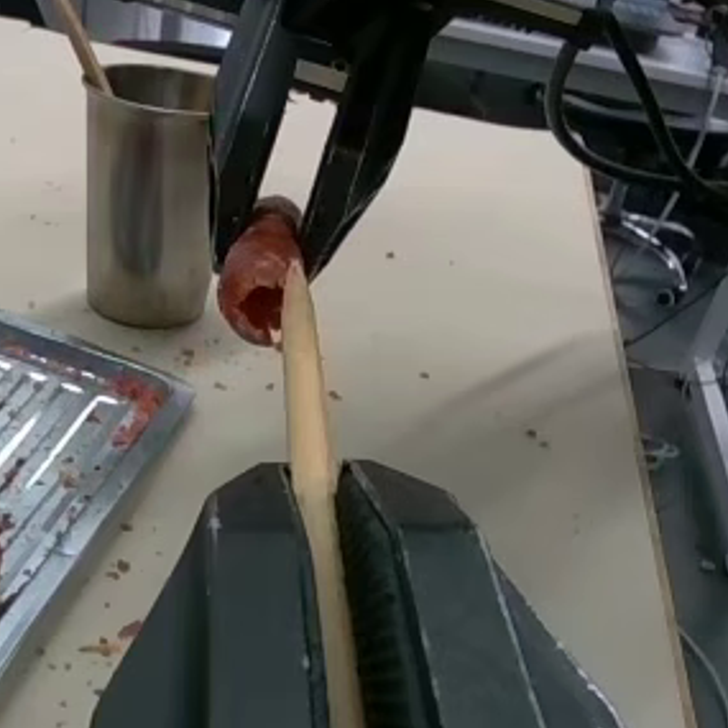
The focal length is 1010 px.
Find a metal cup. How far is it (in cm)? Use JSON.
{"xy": [146, 131], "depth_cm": 35.4}
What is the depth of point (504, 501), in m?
0.326
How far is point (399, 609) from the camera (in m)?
0.071
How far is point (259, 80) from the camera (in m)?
0.217
